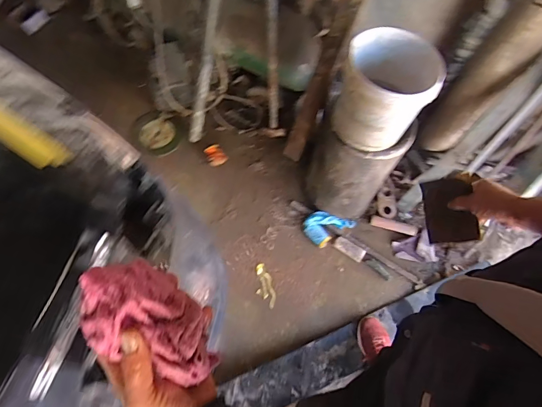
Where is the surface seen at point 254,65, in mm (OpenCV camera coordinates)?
(-71, -585, 1604)

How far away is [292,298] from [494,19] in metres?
1.169

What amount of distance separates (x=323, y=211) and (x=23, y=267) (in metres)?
1.215

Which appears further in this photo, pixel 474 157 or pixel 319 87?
pixel 474 157

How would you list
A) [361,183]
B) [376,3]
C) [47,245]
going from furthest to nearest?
[376,3]
[361,183]
[47,245]

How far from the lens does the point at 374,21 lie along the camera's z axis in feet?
4.819

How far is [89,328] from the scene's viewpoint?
36.4cm

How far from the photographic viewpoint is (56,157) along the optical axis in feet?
1.750

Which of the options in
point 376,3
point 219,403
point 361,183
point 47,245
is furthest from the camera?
point 376,3

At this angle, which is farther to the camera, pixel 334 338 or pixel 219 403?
pixel 334 338

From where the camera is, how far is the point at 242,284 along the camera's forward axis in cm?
148.6

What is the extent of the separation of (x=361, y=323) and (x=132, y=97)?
4.585 feet

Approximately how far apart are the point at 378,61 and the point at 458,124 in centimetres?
62.6

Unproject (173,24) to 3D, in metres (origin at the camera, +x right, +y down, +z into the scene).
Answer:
(-0.398, -0.728, 1.539)

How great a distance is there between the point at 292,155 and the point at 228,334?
2.548 ft

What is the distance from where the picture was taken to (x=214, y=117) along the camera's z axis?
69.51 inches

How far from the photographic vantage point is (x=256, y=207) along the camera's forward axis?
1616 mm

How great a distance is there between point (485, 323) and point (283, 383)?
1201 mm

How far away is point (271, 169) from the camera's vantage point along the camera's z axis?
170.0cm

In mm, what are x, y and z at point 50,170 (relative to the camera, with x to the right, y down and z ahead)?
(-304, -46, 523)

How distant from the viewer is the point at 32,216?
502 mm

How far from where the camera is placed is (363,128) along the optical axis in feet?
3.583

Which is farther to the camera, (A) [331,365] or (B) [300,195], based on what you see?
(B) [300,195]
